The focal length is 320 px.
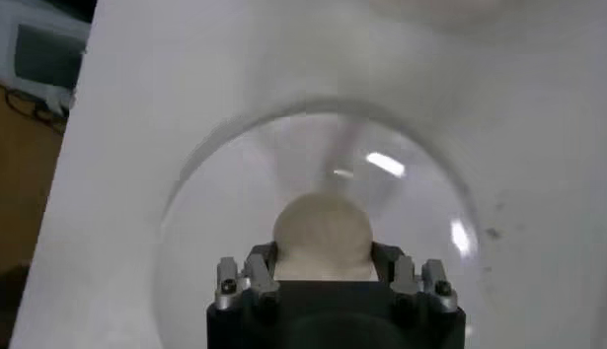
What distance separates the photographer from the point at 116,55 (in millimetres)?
310

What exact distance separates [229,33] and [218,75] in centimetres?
4.3

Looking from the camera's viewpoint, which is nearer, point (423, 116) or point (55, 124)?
point (423, 116)

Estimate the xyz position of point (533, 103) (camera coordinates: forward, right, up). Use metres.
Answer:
(0.339, 0.247, 0.077)

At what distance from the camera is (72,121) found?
1.015 feet

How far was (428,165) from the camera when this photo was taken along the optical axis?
0.997ft

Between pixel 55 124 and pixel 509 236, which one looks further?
pixel 55 124

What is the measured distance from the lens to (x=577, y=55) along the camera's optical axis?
0.340m

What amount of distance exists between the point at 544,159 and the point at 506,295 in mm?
154

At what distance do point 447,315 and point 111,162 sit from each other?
31.1cm

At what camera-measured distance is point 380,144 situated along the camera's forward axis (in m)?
0.305

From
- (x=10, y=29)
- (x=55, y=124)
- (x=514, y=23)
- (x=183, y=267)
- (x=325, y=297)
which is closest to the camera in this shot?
(x=325, y=297)

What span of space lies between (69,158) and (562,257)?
1.712 feet

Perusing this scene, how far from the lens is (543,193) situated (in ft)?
1.130

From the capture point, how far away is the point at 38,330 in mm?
312

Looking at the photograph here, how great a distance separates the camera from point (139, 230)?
0.316 m

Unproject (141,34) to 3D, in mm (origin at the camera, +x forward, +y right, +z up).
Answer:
(310, -155, 135)

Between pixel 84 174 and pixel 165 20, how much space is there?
6.57 inches

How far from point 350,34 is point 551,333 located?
39.3 centimetres

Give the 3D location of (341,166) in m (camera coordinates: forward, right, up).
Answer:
(0.314, 0.038, 0.008)

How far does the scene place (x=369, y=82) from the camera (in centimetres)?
32.7

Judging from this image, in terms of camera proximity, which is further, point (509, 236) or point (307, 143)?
point (509, 236)

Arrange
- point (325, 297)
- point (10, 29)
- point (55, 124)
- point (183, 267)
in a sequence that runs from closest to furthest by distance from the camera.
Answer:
point (325, 297) → point (183, 267) → point (10, 29) → point (55, 124)
